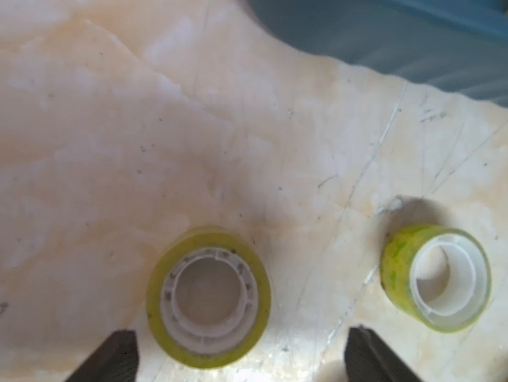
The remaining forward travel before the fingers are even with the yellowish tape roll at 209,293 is 3 centimetres.
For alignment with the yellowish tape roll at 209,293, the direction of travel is left.
